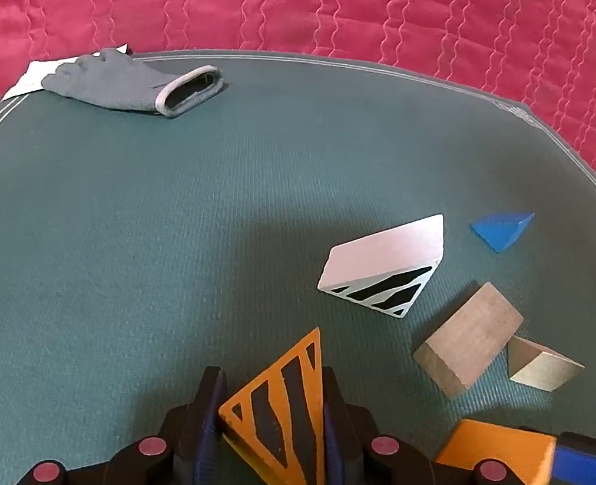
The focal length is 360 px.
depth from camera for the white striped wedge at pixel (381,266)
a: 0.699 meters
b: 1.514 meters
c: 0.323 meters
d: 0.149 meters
d

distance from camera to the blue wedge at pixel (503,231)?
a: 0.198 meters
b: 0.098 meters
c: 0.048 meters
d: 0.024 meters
a

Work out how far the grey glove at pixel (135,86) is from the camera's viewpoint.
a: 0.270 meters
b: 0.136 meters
a

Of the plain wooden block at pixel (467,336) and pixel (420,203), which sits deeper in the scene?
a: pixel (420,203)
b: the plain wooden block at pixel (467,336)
a

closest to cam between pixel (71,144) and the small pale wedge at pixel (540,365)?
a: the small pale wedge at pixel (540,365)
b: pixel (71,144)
a

